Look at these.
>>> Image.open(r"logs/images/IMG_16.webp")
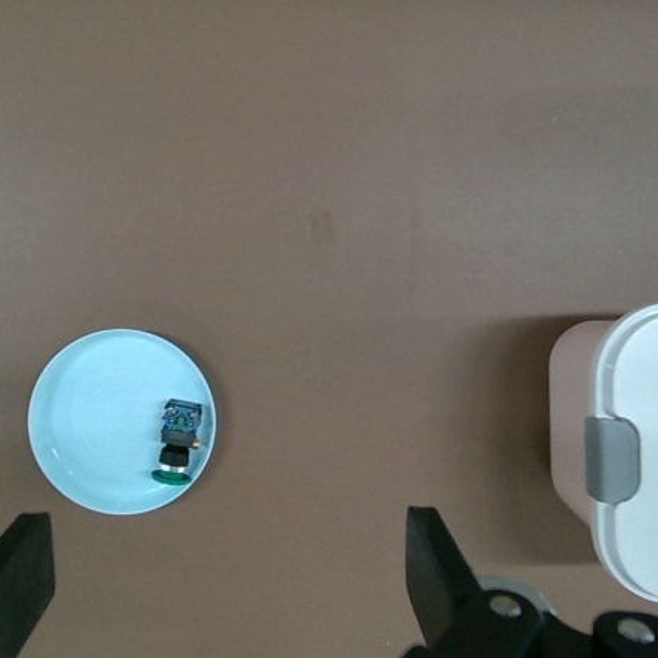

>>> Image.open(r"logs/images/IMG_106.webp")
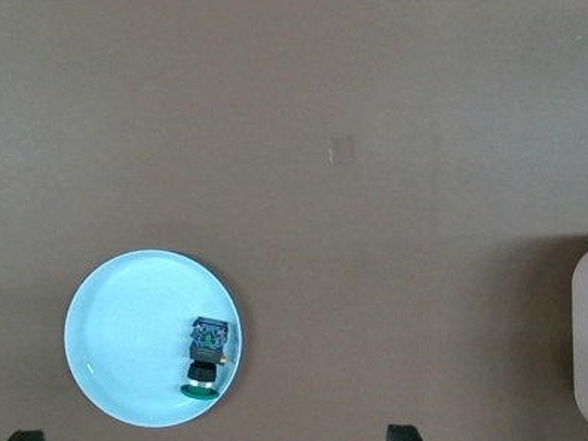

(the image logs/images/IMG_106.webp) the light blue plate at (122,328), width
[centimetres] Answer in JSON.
{"answer_cm": 18.6}
